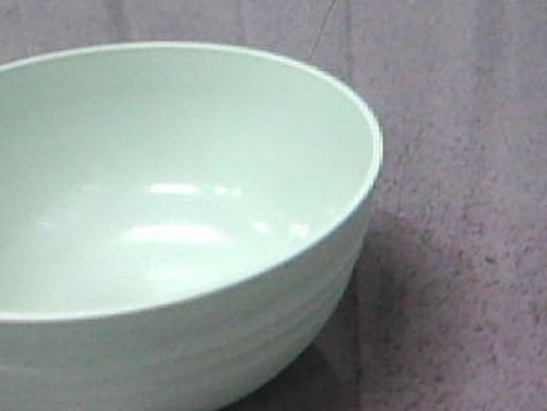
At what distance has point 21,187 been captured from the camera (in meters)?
0.414

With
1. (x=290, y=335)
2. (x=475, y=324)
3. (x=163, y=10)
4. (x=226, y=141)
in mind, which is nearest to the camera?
(x=290, y=335)

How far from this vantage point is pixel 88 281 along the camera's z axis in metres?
0.410

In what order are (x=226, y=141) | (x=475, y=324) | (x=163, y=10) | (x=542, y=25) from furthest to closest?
(x=163, y=10) > (x=542, y=25) > (x=226, y=141) > (x=475, y=324)

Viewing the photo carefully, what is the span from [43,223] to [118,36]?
0.308 meters

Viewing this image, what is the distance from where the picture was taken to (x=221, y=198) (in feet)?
1.406

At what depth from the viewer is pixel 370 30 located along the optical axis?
683 millimetres

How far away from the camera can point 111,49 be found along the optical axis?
1.364 feet

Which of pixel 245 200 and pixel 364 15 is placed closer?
pixel 245 200

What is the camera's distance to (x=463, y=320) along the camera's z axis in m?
0.393

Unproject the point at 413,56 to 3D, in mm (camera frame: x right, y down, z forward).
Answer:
(97, -102, 639)

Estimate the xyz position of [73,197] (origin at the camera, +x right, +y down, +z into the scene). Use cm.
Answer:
(-9.2, -0.4, 42.7)

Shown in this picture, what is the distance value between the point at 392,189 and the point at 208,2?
32.5 cm

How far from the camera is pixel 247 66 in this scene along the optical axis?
40.6 cm

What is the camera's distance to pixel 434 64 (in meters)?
0.625

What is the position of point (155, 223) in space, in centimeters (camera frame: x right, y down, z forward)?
(-5.5, 0.8, 43.2)

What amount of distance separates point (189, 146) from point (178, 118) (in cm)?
1.4

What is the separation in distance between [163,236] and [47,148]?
0.065 meters

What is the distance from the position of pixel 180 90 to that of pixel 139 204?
0.187ft

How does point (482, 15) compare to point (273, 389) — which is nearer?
point (273, 389)

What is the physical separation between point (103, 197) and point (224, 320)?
0.176 m

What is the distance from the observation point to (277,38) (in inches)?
26.83

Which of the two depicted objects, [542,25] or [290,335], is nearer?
[290,335]
